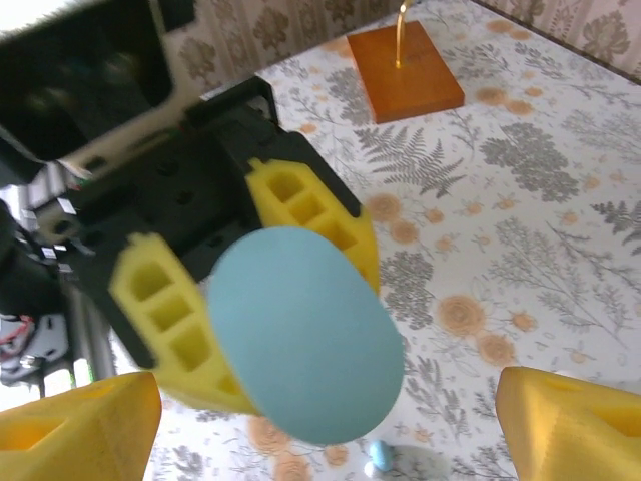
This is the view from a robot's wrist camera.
**So how much further back is pixel (x=552, y=37) than pixel (x=91, y=82), then in millimetres?**
500

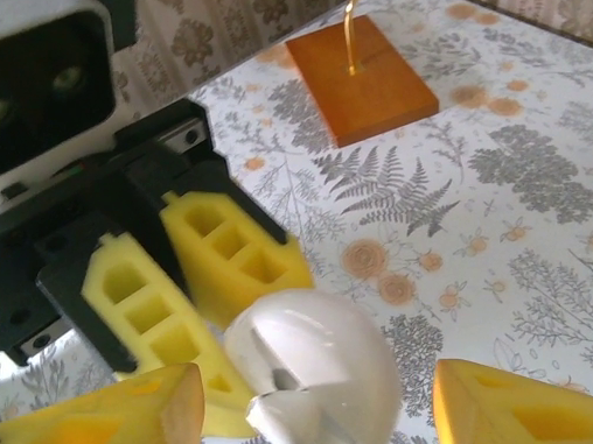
**So how much further back is pixel (x=383, y=76) than pixel (x=121, y=291), then in millimetres?**
398

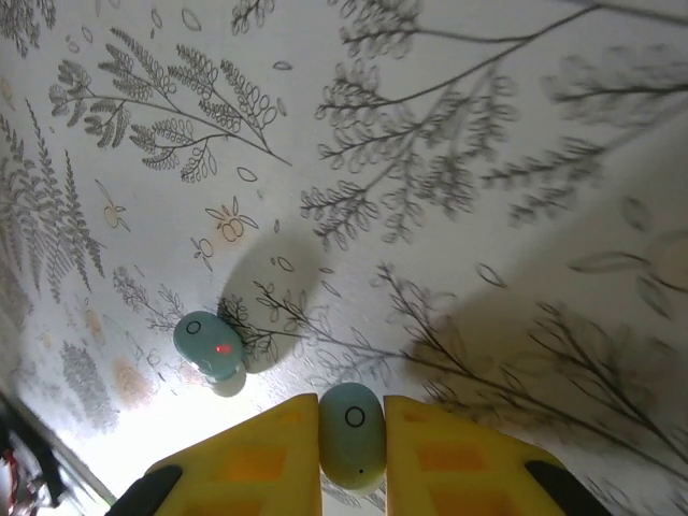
**So how much further back is pixel (x=96, y=380) than pixel (x=552, y=342), then in millimetres?**
142

